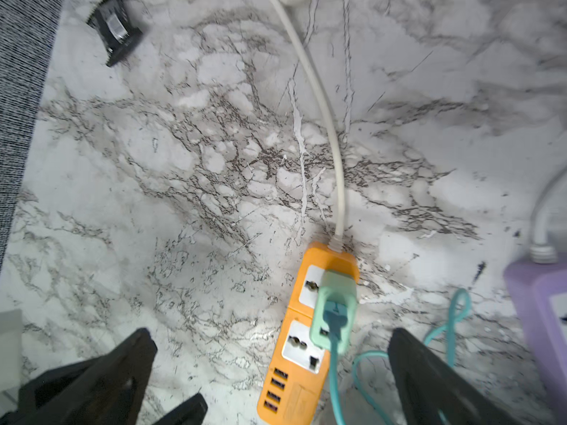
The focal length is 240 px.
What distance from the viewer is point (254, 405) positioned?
261 mm

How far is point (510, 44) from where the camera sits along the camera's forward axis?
20.8cm

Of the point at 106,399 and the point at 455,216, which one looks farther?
the point at 455,216

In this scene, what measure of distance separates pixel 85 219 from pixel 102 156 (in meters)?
0.081

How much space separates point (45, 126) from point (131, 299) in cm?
26.4

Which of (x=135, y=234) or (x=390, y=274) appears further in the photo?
(x=135, y=234)

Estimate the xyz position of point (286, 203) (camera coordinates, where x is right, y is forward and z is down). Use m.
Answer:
(0.002, 0.251, -0.009)

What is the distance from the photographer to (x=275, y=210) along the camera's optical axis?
0.253 meters

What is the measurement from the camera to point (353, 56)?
23.4 centimetres

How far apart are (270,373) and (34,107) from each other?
519 millimetres

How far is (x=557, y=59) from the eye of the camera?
0.202m

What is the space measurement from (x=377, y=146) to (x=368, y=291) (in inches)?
5.03

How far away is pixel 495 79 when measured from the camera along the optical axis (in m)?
0.211

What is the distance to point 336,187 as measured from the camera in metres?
0.237

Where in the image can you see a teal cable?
(335, 372)

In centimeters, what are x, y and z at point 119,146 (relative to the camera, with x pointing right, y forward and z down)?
(-20.8, 29.5, -7.8)

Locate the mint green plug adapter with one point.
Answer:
[338, 284]

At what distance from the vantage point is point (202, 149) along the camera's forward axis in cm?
27.0

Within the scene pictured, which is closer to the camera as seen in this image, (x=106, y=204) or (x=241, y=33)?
(x=241, y=33)
